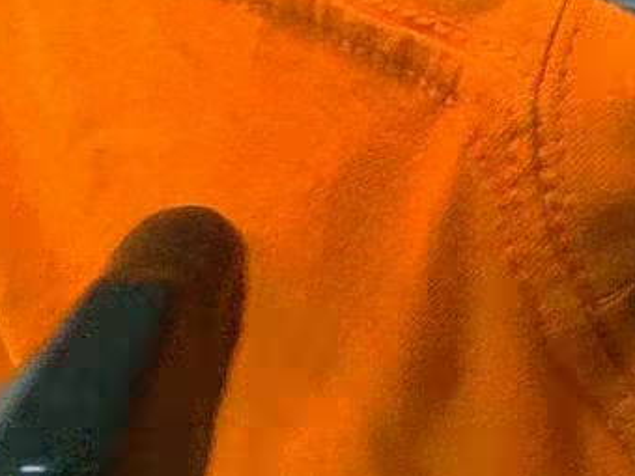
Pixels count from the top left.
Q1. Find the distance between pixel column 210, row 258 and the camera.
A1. 90 millimeters

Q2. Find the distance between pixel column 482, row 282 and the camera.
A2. 98 millimeters

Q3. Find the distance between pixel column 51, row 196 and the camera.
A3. 154 millimeters

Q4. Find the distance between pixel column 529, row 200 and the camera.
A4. 90 millimeters

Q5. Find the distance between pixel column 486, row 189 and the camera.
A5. 92 millimeters

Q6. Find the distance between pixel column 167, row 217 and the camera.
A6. 95 millimeters

